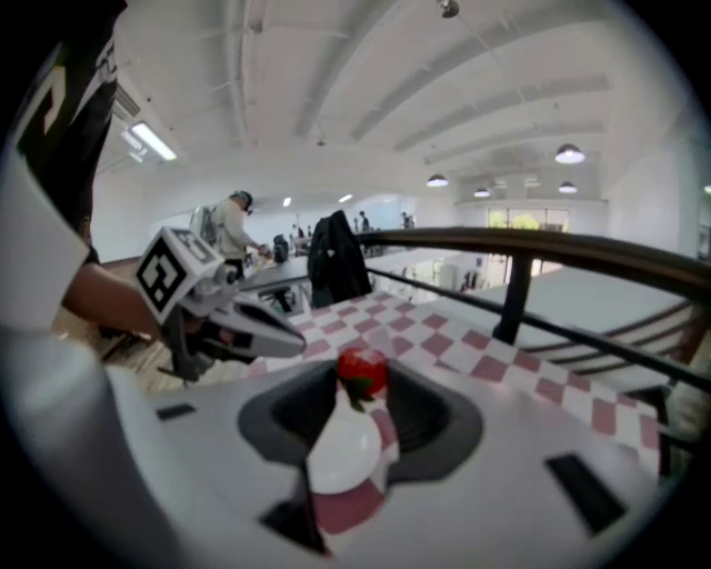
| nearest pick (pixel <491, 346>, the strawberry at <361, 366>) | The strawberry at <361, 366>. |
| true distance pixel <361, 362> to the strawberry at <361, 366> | 2 millimeters. |
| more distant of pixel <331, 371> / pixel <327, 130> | Pixel <327, 130>. |
